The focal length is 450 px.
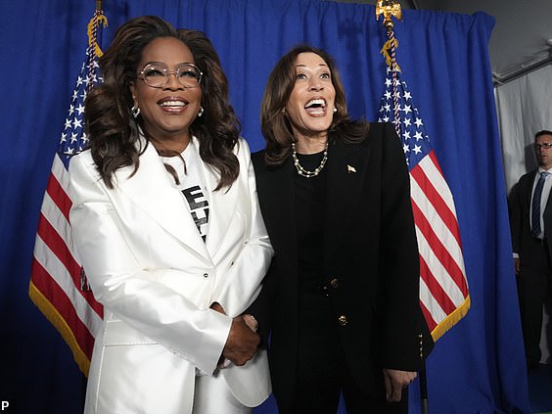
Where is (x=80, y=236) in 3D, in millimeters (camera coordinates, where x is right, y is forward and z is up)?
(-507, 1192, -76)

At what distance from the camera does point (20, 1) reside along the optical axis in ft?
9.89

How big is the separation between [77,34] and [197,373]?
8.72 feet

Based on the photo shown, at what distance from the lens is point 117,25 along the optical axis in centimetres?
310

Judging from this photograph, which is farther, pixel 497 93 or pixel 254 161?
pixel 497 93

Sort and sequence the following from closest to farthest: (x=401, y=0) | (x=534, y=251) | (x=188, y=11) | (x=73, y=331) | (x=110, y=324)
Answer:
(x=110, y=324) < (x=73, y=331) < (x=188, y=11) < (x=534, y=251) < (x=401, y=0)

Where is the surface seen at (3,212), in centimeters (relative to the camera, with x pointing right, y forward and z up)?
(-168, 285, -4)

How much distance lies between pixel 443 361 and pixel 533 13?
3.17 meters

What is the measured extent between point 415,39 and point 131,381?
10.7 ft

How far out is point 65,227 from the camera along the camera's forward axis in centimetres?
265

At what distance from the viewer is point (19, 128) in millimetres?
2933

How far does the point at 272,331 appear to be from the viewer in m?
1.42

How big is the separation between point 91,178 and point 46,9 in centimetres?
242

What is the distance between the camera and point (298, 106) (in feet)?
5.04

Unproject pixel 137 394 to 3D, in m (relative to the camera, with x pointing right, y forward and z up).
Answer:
(-0.34, 1.11, -0.46)

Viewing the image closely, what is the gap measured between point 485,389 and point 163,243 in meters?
3.01

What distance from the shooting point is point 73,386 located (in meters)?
2.84

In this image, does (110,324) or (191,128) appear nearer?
(110,324)

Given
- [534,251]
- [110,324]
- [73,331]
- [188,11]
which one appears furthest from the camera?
[534,251]

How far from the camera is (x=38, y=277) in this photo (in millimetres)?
2598

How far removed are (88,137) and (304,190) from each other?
0.67m

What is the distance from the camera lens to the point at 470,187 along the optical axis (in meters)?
3.43

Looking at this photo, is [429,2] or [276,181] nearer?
[276,181]
